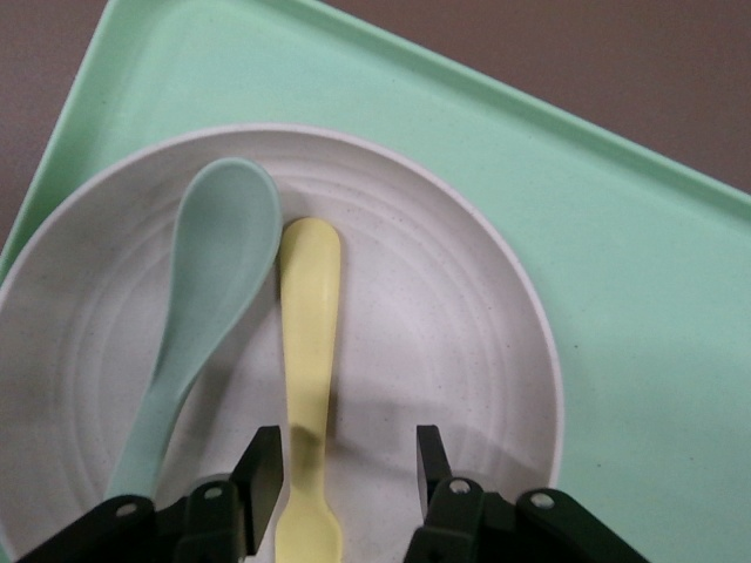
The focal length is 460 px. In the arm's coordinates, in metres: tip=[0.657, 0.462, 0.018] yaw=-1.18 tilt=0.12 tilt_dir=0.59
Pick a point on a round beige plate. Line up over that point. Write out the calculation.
Round beige plate: at (469, 318)
Going straight down, the gripper lands at: (350, 439)
Gap right in the picture ~ 0.046 m
Gap up in the picture ~ 0.046 m
Picture right, in the arm's axes = (cos(yaw), sin(yaw)) = (cos(-1.18), sin(-1.18)) = (0.381, -0.925)
Picture up, in the arm's axes = (-sin(yaw), cos(yaw)) = (0.925, 0.381)
Move = gap right * picture right + gap up * picture up = 0.046 * (0.381, -0.925) + 0.046 * (0.925, 0.381) = (0.060, -0.025) m
Goal = tip + move = (0.657, 0.462) + (0.060, -0.025) = (0.717, 0.437) m
Length of the move = sqrt(0.060**2 + (-0.025)**2) = 0.065 m
Lined up already (within 0.02 m)? 0.065 >= 0.02, so no
